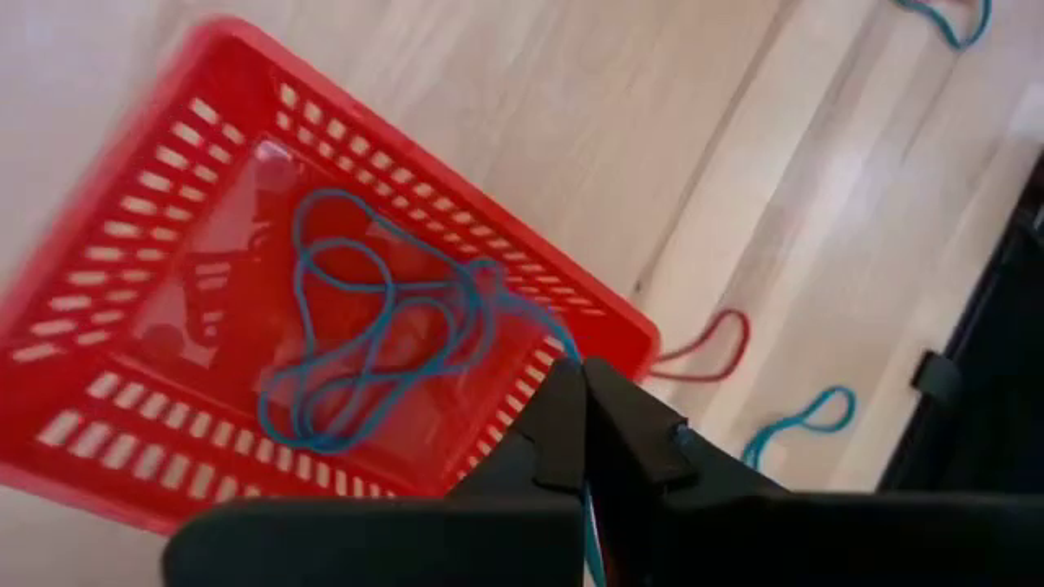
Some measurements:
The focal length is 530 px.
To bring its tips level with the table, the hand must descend 10.1 centimetres.
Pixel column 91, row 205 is 5.4 centimetres above the table.
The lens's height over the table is 19.3 centimetres.
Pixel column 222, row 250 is 0.0 centimetres above the table.
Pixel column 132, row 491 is 4.4 centimetres above the table.
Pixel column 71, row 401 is 2.4 centimetres above the table.
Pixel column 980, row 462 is 1.6 centimetres above the table.
